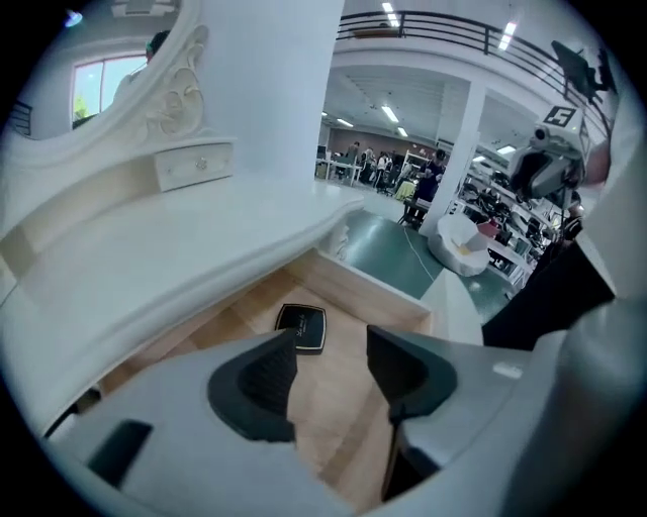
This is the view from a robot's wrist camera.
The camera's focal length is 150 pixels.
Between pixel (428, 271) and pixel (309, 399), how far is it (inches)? About 69.5 inches, straight-line.
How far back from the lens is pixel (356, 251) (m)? Around 1.622 metres.
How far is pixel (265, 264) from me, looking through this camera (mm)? It's 130 millimetres away.
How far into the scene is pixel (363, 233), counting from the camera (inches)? The depth is 79.1 inches.
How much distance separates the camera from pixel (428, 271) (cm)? About 149.1 centimetres.
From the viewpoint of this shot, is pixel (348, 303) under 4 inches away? no
